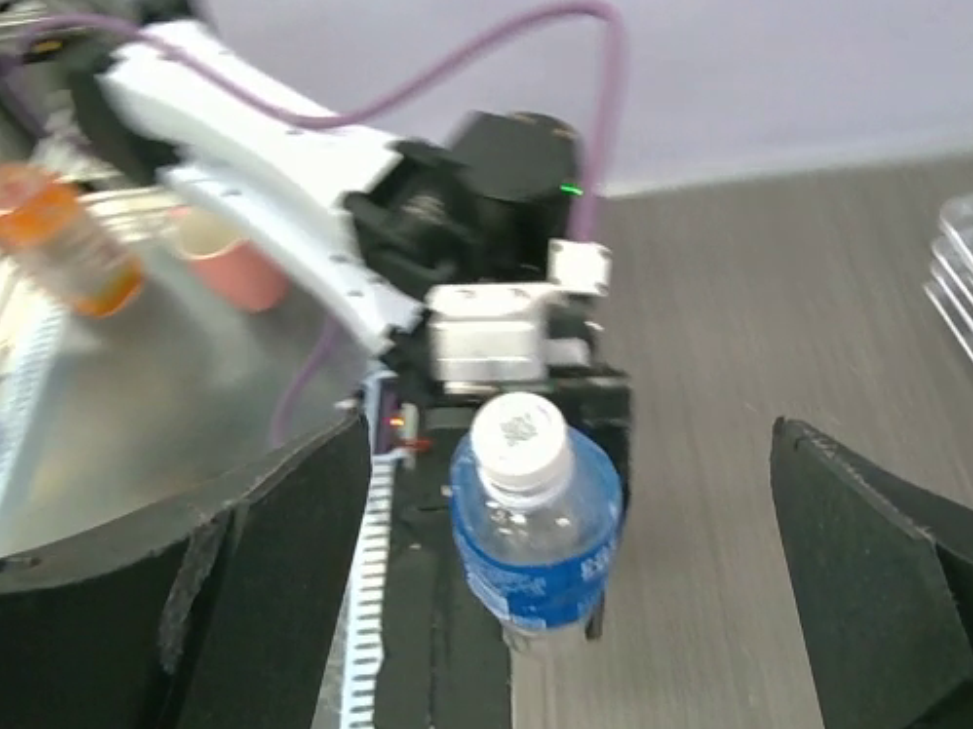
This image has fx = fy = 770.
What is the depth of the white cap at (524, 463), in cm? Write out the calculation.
Real span ≈ 3.6 cm
Endpoints: (511, 392), (532, 505)
Apparent span = sqrt((532 - 511)^2 + (505 - 392)^2) = 115 px
Distance = focal length * real span / apparent span = 770 * 3.6 / 115 = 24.1 cm
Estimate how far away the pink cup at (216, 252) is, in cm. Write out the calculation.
Real span ≈ 12.5 cm
Endpoints: (172, 214), (275, 304)
Apparent span = sqrt((275 - 172)^2 + (304 - 214)^2) = 137 px
Distance = focal length * real span / apparent span = 770 * 12.5 / 137 = 70.3 cm
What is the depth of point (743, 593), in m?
0.585
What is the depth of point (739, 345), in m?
0.706
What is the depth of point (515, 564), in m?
0.254
